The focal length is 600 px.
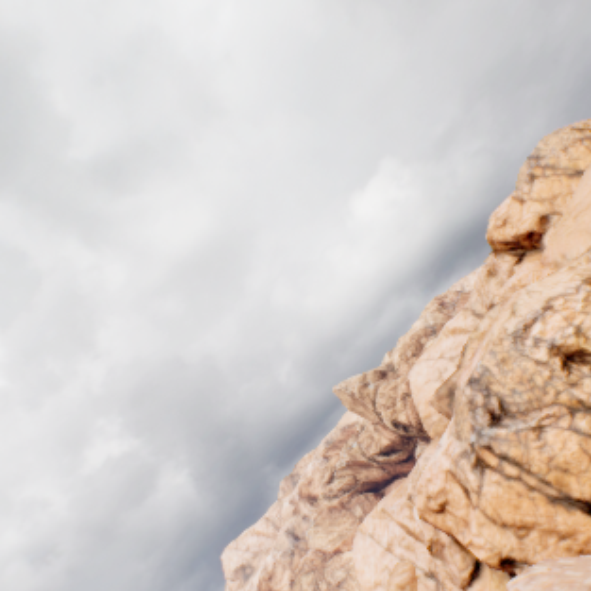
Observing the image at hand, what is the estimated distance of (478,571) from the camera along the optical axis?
45.3m

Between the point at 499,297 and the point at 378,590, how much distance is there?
113ft

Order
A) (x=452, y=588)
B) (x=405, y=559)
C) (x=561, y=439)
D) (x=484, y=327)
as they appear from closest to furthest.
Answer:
1. (x=561, y=439)
2. (x=452, y=588)
3. (x=484, y=327)
4. (x=405, y=559)

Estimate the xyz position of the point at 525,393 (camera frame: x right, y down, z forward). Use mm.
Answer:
(15107, 6570, 39062)

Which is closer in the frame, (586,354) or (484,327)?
(586,354)

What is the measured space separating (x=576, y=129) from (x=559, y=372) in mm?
35221

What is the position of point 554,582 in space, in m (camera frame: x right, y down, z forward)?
(11.01, 12.20, 24.82)

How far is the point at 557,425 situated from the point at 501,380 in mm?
4829

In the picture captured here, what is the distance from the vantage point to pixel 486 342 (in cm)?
4327

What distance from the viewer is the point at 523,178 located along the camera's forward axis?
6324cm

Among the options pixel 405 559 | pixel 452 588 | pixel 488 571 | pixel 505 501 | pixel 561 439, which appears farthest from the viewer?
pixel 405 559

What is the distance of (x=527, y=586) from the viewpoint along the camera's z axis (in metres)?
25.7

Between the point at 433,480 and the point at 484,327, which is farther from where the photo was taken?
the point at 484,327

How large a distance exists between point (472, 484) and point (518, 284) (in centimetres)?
2176

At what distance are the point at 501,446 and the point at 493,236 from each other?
1169 inches

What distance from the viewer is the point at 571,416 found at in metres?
36.5

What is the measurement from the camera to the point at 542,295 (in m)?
40.8

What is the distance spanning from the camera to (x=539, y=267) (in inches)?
2141

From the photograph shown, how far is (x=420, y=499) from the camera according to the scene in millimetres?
46000

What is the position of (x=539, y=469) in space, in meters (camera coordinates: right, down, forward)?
(15.47, 11.10, 37.52)

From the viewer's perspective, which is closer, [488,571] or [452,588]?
[488,571]

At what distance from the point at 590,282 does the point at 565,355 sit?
5.43m

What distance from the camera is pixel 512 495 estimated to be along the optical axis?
3900 cm
